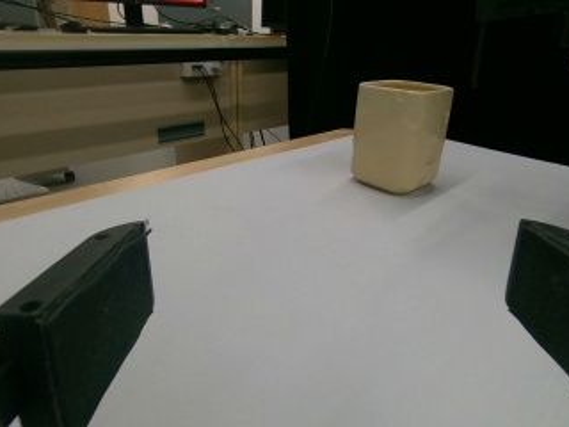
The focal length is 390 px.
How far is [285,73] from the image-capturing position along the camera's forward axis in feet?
5.676

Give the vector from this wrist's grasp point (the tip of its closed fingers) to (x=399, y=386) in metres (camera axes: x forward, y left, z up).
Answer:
(0.082, -0.048, -0.081)

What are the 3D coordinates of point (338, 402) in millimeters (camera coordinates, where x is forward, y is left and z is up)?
(186, -26, -92)

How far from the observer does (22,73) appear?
1147mm

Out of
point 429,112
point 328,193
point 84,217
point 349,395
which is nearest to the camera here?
point 349,395

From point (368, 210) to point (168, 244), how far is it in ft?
0.636

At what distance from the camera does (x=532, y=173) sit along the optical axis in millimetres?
495

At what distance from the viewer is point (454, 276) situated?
0.933ft

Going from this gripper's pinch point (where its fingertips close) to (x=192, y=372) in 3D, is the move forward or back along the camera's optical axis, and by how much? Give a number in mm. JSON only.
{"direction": "forward", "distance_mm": 87}

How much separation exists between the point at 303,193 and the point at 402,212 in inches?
4.20

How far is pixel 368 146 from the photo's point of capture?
417mm

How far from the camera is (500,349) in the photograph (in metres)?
0.219

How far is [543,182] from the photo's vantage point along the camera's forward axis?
0.468 m

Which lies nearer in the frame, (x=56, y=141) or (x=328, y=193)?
(x=328, y=193)

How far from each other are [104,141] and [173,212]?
1.188 metres

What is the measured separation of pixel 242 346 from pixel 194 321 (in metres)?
0.036

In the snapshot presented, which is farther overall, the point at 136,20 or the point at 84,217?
the point at 136,20

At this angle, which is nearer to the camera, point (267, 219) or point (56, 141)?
point (267, 219)

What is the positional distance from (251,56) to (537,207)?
1.161 metres

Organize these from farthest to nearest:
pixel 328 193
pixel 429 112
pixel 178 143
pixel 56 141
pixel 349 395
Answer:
pixel 178 143 → pixel 56 141 → pixel 328 193 → pixel 429 112 → pixel 349 395

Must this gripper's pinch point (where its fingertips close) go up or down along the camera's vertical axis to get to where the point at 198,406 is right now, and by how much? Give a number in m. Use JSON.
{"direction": "down", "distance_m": 0.084}

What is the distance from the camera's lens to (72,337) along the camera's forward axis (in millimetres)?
63

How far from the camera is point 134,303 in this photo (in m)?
0.084

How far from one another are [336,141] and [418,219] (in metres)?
0.278

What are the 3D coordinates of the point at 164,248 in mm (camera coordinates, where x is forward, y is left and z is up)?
(310, 96, -28)

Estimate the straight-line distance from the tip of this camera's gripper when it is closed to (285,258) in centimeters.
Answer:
18.9

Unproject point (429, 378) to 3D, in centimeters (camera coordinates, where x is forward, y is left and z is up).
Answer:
(20.0, -7.6, -8.6)
